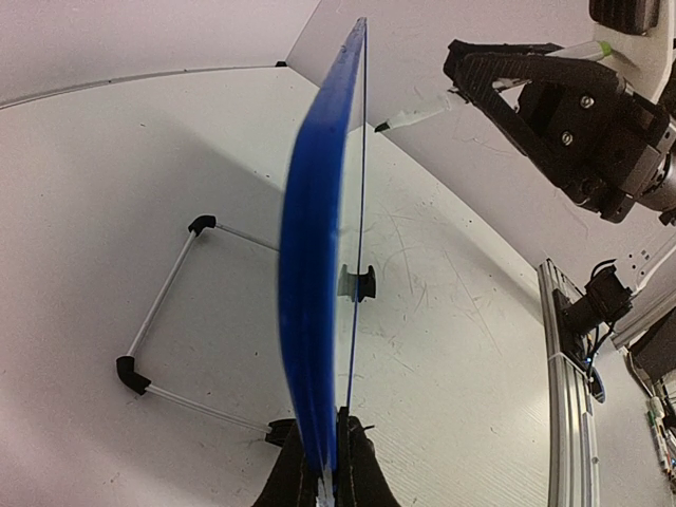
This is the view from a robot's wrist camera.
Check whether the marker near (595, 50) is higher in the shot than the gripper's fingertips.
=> Yes.
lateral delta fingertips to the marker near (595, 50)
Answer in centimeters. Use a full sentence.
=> The lateral shift required before the jaws line up with the marker near (595, 50) is 13.4 centimeters to the right.
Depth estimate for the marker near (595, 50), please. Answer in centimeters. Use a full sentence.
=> The marker near (595, 50) has a depth from the camera of 12.8 centimeters.
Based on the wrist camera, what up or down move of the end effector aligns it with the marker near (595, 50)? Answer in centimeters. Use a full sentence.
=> In the end effector frame, the vertical misalignment between the approach axis and the marker near (595, 50) is 12.2 centimeters up.
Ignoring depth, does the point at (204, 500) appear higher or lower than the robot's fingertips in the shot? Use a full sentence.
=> In the shot, the point at (204, 500) appears lower than the robot's fingertips.
